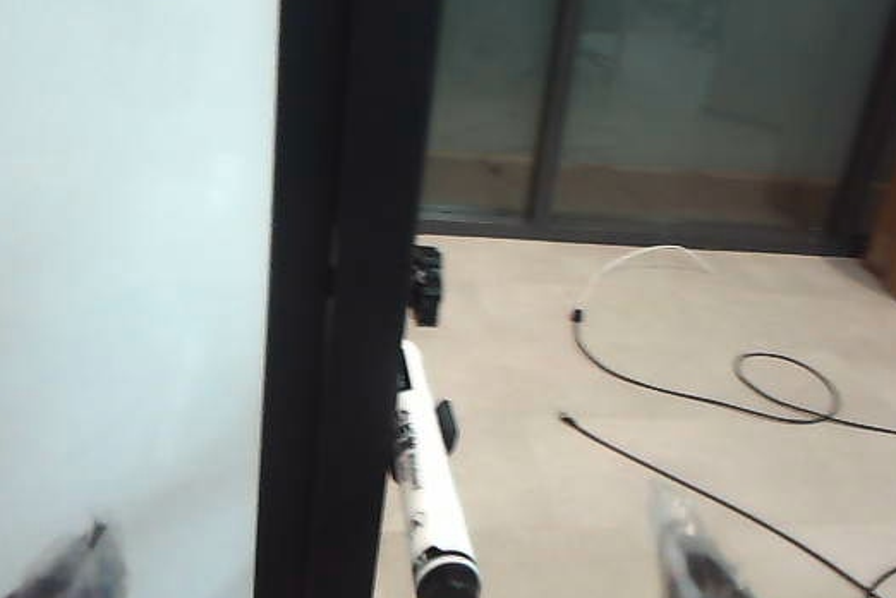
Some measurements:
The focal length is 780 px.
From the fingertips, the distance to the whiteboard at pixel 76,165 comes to 135 millimetres.
